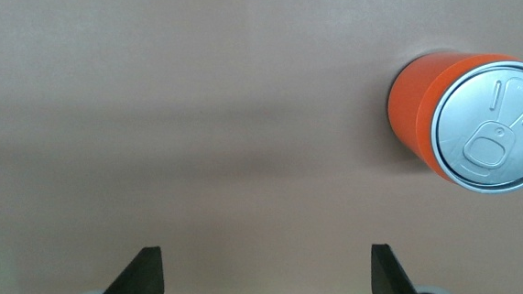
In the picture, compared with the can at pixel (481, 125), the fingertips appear lower.
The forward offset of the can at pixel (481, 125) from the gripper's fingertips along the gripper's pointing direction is 27 centimeters.
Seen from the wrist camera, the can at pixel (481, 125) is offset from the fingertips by 24 centimeters right.
